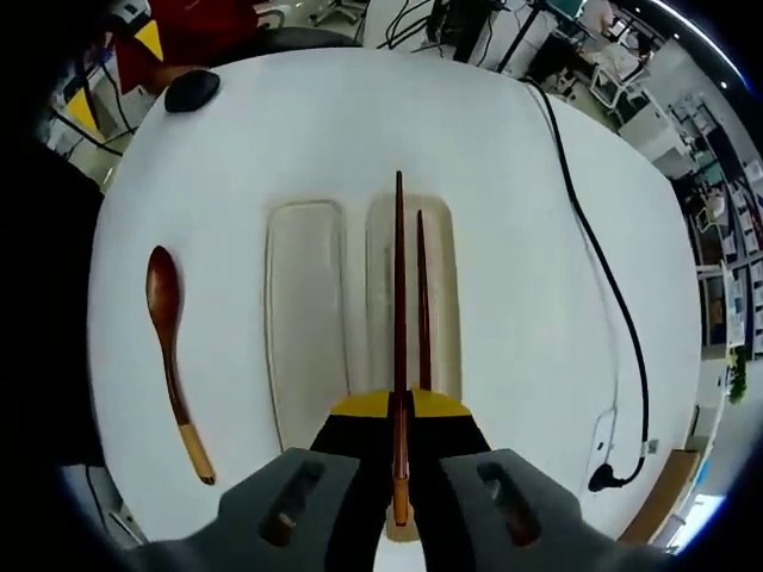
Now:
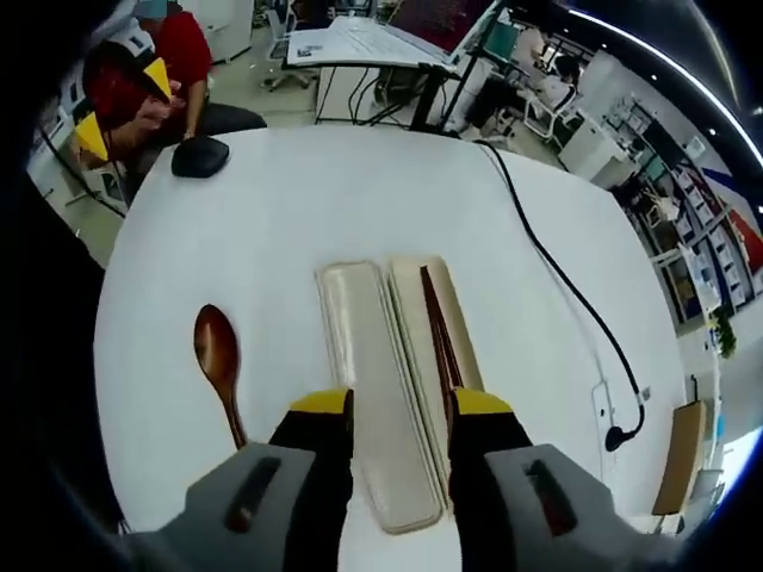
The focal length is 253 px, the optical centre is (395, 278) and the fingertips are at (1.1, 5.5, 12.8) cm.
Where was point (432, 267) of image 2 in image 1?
[429, 215]
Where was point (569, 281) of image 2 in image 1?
[605, 263]
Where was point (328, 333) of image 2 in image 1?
[266, 279]
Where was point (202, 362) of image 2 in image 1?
[149, 305]
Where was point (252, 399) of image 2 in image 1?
[190, 351]
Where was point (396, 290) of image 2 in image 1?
[369, 238]
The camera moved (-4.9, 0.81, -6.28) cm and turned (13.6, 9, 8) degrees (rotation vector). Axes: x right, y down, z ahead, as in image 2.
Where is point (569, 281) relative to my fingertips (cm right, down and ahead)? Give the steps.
In image 1: (605, 263)
Lens distortion: too large to triangulate
Depth by eye ≈ 26.9 cm
Right of the camera ≈ 22.3 cm
Down from the camera ≈ 0.5 cm
Offset = (right, down, depth) − fingertips = (22.3, 0.5, 26.9) − (1.1, 5.5, 12.8) = (21.2, -5.0, 14.1) cm
Between the fingers? no
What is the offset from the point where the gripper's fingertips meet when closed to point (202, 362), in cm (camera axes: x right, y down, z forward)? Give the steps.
In image 1: (149, 305)
Lens distortion: too large to triangulate
Depth by eye ≈ 14.3 cm
Right of the camera ≈ -14.7 cm
Down from the camera ≈ 6.5 cm
Offset = (right, down, depth) − fingertips = (-14.7, 6.5, 14.3) − (1.1, 5.5, 12.8) = (-15.8, 1.0, 1.5) cm
Between the fingers? no
